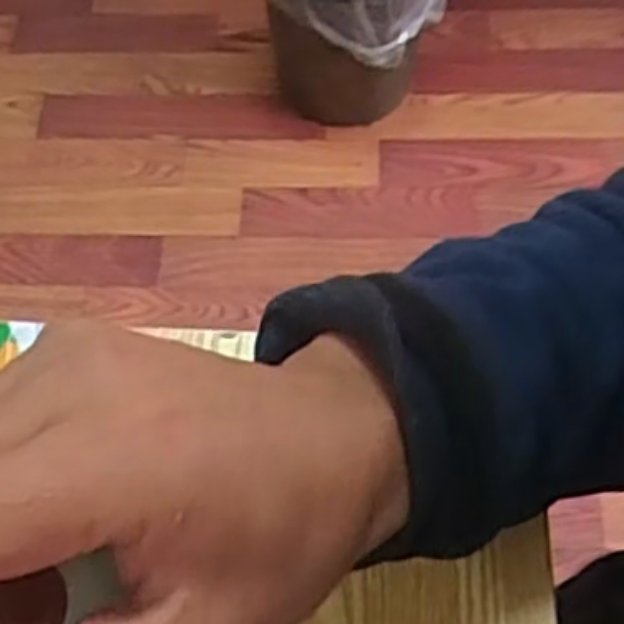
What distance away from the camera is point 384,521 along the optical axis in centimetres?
28.1

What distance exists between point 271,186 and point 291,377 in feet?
3.883

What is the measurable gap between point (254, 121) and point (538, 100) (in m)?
0.401

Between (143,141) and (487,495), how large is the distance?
4.074 feet

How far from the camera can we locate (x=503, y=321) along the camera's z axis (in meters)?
0.327

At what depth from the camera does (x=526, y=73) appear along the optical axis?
1.562m

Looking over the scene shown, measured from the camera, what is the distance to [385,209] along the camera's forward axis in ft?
4.702

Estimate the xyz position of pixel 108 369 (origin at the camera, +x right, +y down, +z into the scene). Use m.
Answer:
(-0.045, 0.013, 0.232)

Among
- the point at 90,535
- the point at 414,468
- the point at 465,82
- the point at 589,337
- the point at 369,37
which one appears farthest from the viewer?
the point at 465,82

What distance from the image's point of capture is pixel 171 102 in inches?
60.81

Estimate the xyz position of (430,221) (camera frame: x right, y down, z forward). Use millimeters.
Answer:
(156, -120, 1422)

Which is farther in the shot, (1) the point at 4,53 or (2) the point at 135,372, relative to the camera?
(1) the point at 4,53

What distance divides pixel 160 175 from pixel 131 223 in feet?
0.305

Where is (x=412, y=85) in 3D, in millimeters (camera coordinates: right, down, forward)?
(142, -323, 1535)

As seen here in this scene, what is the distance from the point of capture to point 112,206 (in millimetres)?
1414

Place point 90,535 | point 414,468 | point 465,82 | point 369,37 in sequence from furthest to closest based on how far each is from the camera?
1. point 465,82
2. point 369,37
3. point 414,468
4. point 90,535

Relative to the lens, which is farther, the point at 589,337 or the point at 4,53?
the point at 4,53

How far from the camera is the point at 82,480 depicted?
211 mm

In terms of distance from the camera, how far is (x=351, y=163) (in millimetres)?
1477

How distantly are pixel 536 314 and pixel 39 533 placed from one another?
0.183 m

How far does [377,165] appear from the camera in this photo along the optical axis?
147.2 cm

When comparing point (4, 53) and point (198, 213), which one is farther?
point (4, 53)

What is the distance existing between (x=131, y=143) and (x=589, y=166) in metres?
0.626
